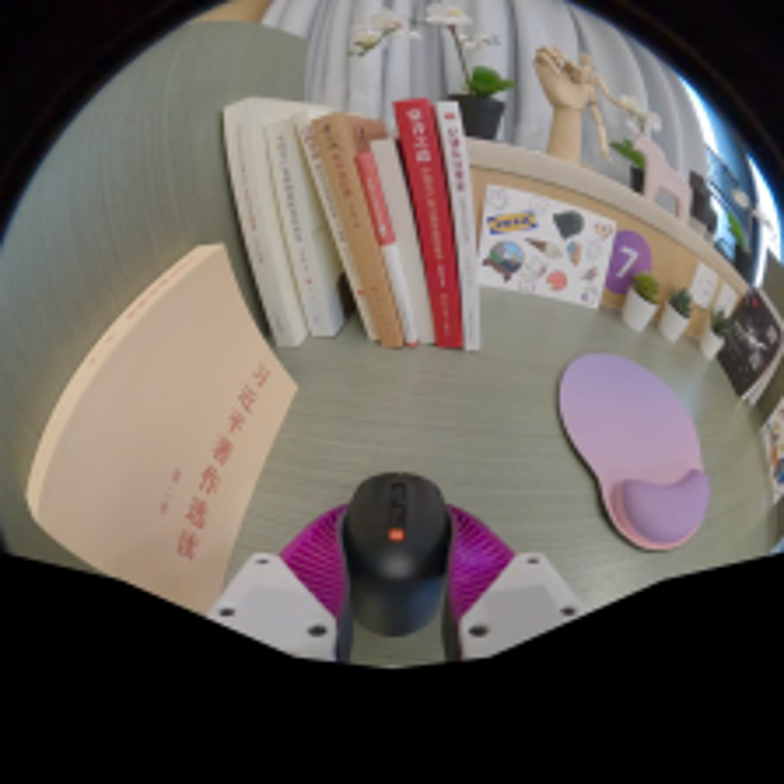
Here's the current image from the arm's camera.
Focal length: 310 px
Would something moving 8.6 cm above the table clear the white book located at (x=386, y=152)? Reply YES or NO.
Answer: NO
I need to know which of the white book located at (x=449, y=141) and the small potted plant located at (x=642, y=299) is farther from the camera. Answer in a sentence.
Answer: Comparing the small potted plant located at (x=642, y=299) and the white book located at (x=449, y=141), the more distant object is the small potted plant.
